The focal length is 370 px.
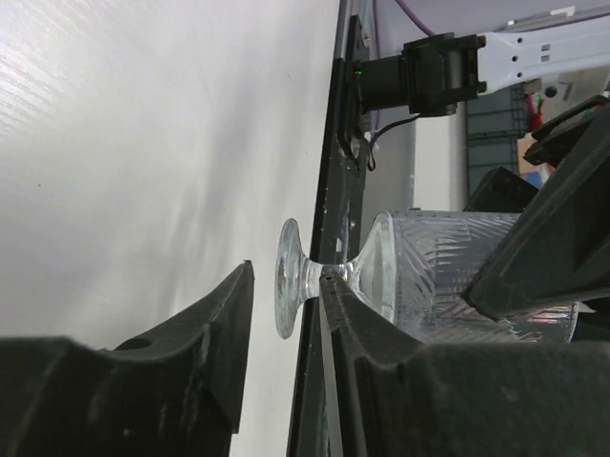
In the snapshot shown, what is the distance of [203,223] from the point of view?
0.211m

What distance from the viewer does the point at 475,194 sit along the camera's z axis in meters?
0.216

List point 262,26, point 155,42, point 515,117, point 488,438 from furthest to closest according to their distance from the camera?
1. point 515,117
2. point 262,26
3. point 155,42
4. point 488,438

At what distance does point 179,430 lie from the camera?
6.7 cm

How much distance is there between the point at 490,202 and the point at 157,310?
0.609 feet

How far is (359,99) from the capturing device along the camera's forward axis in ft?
1.535

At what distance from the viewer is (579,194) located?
12.5 cm

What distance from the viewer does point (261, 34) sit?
27.5 centimetres

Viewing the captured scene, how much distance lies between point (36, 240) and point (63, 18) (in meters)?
0.084

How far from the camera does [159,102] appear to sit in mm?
182

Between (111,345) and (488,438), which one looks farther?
(111,345)

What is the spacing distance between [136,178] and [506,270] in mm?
158

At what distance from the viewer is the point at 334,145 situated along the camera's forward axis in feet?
1.354

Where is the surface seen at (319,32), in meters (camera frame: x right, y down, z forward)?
(0.013, -0.210, 0.388)

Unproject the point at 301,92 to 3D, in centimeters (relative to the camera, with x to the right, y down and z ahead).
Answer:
(-0.5, -12.9, 34.1)

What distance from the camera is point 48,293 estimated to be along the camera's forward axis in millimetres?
131

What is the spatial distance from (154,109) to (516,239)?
0.167 m

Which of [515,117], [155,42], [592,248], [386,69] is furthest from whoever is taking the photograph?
[515,117]

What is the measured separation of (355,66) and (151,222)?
1.222ft

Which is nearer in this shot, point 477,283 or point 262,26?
point 477,283

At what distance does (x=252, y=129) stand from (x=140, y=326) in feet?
0.501

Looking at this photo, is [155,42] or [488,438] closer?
[488,438]

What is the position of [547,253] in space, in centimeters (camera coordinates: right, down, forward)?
(8.4, 0.7, 13.0)
